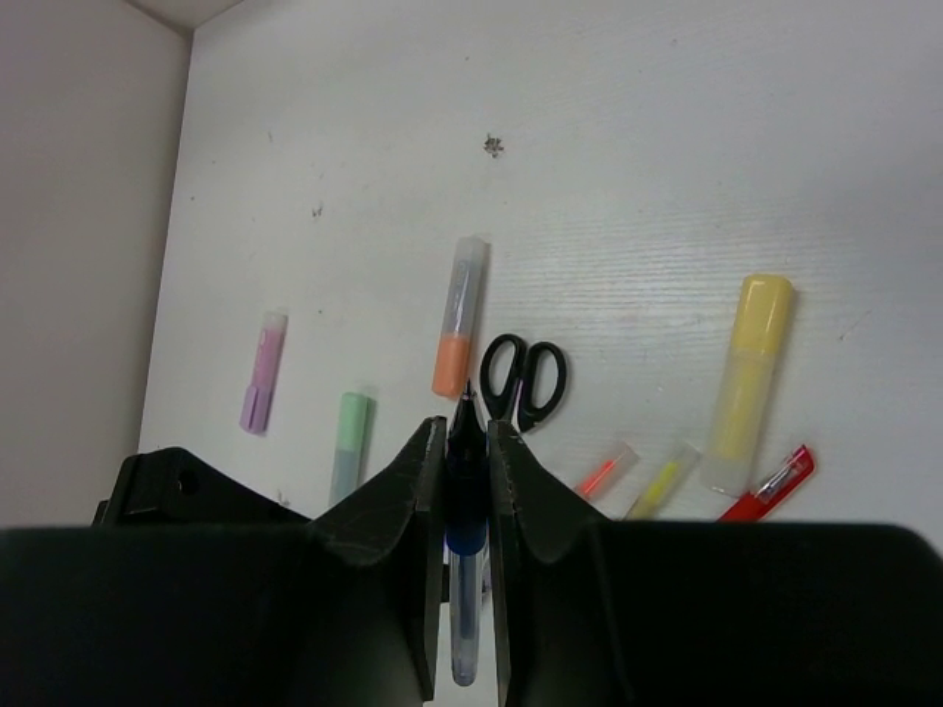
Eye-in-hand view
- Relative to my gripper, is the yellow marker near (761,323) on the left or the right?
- Right, as far as I can tell.
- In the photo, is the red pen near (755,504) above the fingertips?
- Nope.
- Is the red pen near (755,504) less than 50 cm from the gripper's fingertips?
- Yep
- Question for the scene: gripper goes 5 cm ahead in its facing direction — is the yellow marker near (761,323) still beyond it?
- Yep
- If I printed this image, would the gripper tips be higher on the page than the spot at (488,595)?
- Yep.
